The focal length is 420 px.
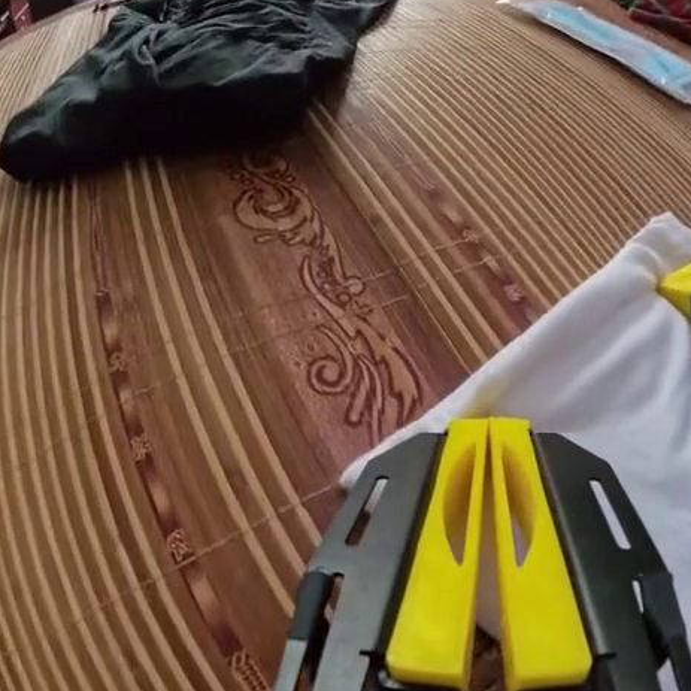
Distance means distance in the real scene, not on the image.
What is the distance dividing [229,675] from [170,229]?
239 millimetres

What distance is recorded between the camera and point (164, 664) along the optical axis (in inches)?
5.43

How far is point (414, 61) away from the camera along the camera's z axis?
38.6 cm

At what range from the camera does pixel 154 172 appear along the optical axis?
293mm

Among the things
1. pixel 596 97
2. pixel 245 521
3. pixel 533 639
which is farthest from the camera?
pixel 596 97

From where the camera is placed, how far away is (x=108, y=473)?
18.2 cm

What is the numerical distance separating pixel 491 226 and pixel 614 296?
0.090 metres

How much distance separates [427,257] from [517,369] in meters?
0.088

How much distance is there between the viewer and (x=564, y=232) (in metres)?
0.254

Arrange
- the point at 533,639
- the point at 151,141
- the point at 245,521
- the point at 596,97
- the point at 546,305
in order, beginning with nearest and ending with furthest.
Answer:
1. the point at 533,639
2. the point at 245,521
3. the point at 546,305
4. the point at 151,141
5. the point at 596,97

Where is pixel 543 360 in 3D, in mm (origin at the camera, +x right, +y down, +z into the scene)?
(97, 5, 192)

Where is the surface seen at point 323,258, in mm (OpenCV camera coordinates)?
(-14, -48, 241)

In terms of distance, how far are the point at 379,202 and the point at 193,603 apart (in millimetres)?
239

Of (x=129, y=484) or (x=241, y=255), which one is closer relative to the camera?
(x=129, y=484)

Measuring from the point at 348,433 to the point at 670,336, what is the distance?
0.189m

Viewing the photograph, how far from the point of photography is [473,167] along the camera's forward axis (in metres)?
0.288

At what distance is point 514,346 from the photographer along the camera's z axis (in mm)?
195

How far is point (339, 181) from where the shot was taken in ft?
0.912

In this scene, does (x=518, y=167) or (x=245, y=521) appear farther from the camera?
(x=518, y=167)

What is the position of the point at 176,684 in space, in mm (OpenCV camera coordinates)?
(-81, 128, 134)

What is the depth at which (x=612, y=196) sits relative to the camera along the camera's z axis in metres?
0.278

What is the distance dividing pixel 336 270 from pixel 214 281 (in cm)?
6.7

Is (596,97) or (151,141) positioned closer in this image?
(151,141)
